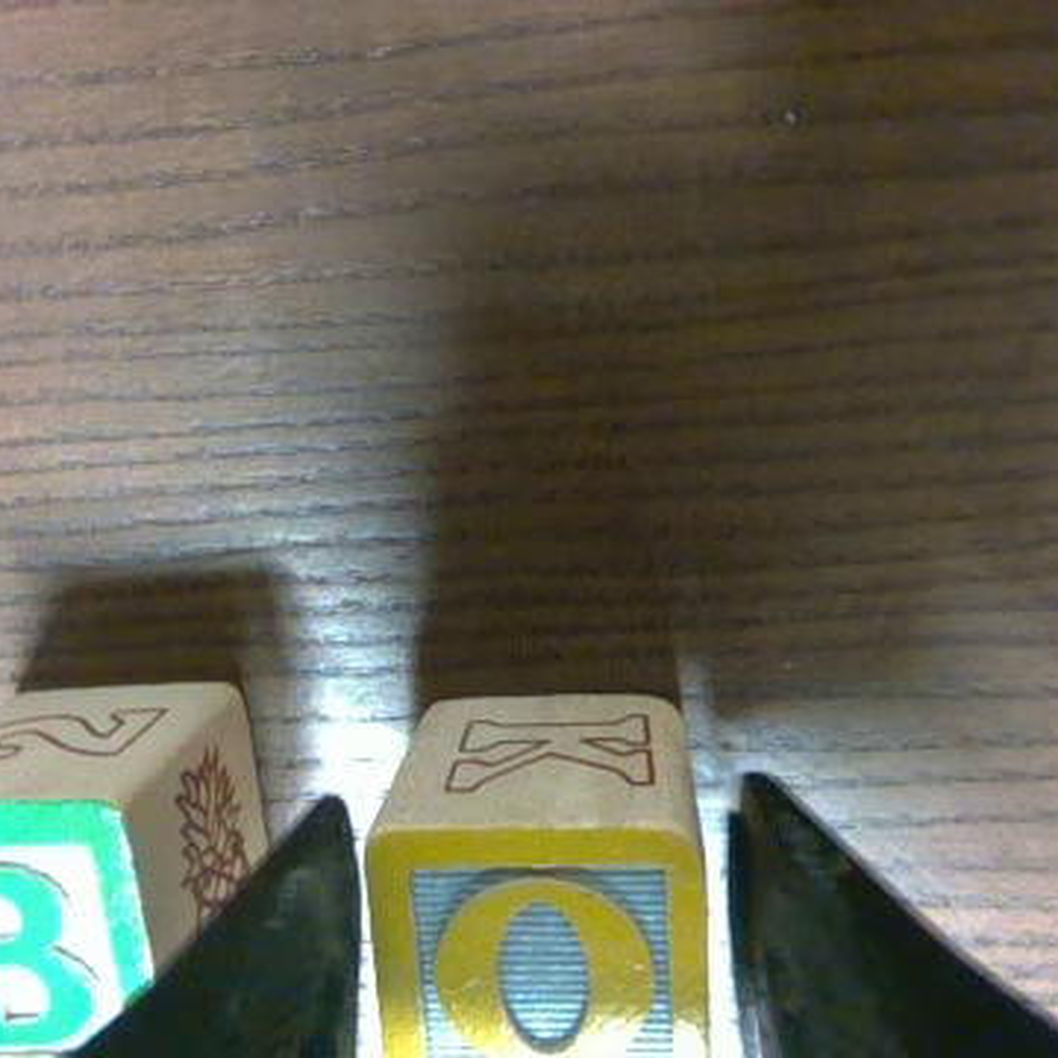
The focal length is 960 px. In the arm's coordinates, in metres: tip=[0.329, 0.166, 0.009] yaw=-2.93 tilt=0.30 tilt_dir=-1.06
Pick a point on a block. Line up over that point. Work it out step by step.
Block: pixel (536, 839)
Where the gripper would land: (520, 874)
Gap right in the picture: about 0.002 m
Gap up in the picture: about 0.011 m
Picture right, in the arm's axes = (cos(yaw), sin(yaw)) = (cos(-2.93), sin(-2.93)) = (-0.978, -0.210)
Picture up, in the arm's axes = (-sin(yaw), cos(yaw)) = (0.210, -0.978)
Move = gap right * picture right + gap up * picture up = 0.002 * (-0.978, -0.210) + 0.011 * (0.210, -0.978) = (0.000, -0.011) m
New position = tip + move = (0.329, 0.166) + (0.000, -0.011) = (0.329, 0.155) m
Length of the move = sqrt(0.000^2 + (-0.011)^2) = 0.011 m
Already lined up (within 0.02 m)? 0.011 < 0.02, so yes
